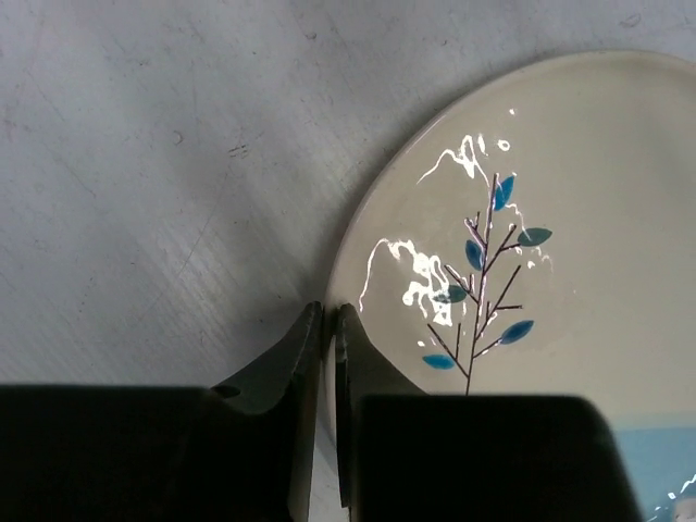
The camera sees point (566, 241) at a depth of 16.2 centimetres.
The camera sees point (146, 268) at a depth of 14.6 centimetres.
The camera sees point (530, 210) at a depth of 15.7 centimetres.
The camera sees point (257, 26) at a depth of 13.7 centimetres.
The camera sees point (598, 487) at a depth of 2.9 centimetres.
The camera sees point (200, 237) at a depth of 14.7 centimetres.
